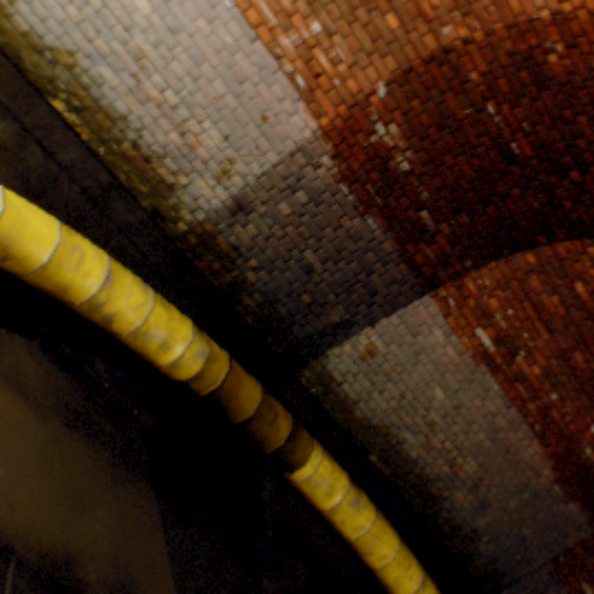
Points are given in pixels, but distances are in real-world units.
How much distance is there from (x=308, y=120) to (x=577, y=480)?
230 inches

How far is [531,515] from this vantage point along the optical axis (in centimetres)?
915

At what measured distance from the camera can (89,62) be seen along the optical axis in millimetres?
5417

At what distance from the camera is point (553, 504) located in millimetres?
9102

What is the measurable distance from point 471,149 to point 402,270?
4.60ft

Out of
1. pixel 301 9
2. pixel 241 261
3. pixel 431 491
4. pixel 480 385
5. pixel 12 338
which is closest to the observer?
pixel 12 338

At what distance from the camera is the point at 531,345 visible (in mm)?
7605

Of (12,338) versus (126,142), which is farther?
(126,142)

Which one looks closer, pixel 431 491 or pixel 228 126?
pixel 228 126

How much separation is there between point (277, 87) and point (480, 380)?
4.01 m

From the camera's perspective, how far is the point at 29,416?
4532 mm

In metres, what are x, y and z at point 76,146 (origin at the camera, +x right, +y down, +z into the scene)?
(-1.76, -1.24, 5.67)

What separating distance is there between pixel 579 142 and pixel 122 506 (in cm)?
448

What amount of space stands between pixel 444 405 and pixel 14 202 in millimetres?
5291

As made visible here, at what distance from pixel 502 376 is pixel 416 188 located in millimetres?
2601

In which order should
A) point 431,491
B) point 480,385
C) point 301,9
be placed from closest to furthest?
point 301,9, point 480,385, point 431,491

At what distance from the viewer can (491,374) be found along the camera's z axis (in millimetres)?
7789

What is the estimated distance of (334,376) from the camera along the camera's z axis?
24.6ft

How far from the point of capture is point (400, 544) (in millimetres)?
7367

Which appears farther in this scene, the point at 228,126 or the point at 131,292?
the point at 228,126

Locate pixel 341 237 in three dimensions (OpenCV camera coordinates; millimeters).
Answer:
(427, -597, 6594)

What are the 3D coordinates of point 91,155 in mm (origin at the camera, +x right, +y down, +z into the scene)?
(-1652, -1180, 5726)

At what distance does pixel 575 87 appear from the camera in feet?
17.6
